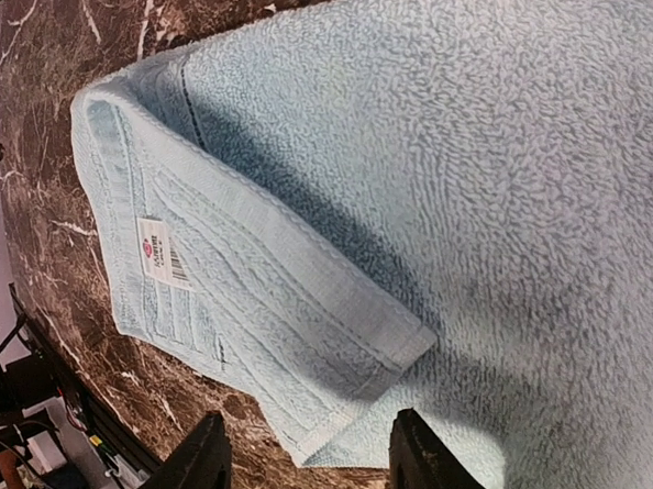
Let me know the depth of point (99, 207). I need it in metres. 0.179
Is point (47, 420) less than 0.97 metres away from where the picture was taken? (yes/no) Yes
